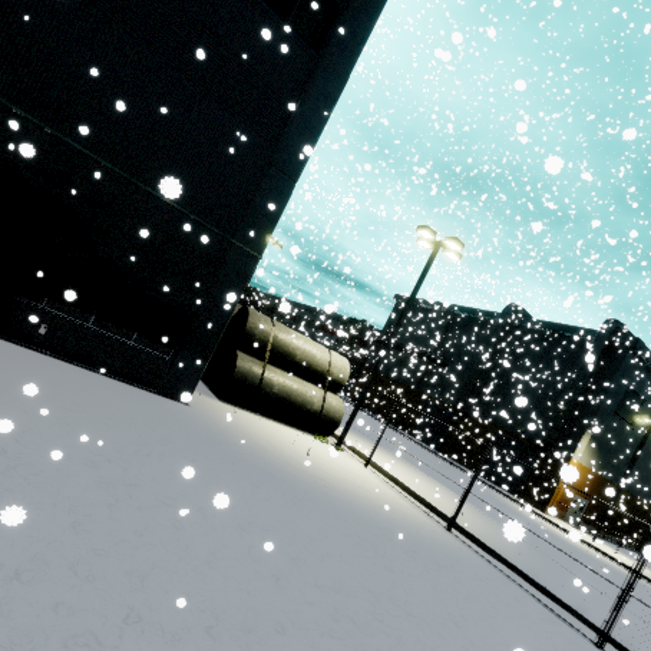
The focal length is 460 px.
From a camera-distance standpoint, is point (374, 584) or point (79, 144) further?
point (79, 144)

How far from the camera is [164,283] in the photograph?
13.5 m

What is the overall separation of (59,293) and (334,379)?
11522 millimetres

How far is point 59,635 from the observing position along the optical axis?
359 cm

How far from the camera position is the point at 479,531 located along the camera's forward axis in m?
15.4

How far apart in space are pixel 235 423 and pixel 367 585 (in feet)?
27.5

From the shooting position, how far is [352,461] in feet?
59.5

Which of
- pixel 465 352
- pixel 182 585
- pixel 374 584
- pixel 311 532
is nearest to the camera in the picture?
pixel 182 585

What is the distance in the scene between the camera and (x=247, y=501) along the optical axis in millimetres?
8501

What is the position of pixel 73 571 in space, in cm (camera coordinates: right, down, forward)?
(-253, 249, 443)

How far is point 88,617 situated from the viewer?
391 cm

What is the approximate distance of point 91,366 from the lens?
12844mm

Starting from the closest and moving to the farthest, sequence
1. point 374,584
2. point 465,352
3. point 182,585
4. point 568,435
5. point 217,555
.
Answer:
1. point 182,585
2. point 217,555
3. point 374,584
4. point 568,435
5. point 465,352

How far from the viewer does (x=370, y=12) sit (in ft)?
49.0

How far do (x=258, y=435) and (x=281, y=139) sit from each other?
902 cm

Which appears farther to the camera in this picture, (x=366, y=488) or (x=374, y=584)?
(x=366, y=488)

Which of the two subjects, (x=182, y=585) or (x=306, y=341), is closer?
(x=182, y=585)

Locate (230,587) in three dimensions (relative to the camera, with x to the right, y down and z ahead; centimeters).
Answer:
(-118, 327, 538)

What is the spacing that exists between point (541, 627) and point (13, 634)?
10.0 meters

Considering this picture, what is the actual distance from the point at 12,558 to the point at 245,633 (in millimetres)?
2437

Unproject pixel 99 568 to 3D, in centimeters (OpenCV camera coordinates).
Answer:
(-239, 259, 465)

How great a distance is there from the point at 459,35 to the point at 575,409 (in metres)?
38.6

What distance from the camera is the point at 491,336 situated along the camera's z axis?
4524cm
